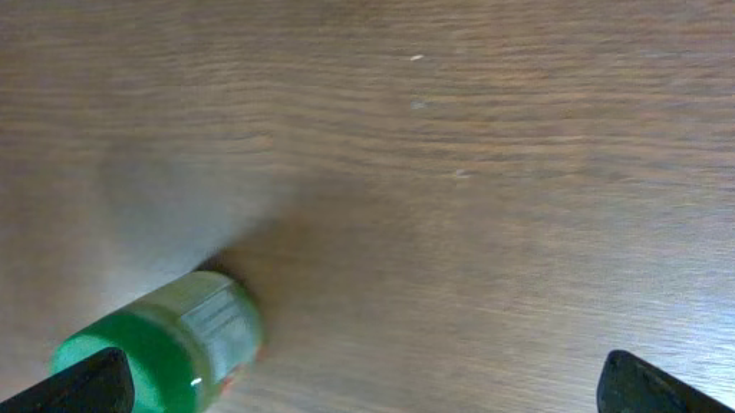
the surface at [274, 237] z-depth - 25 cm
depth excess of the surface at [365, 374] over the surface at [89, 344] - 6 cm
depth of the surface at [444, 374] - 24 cm
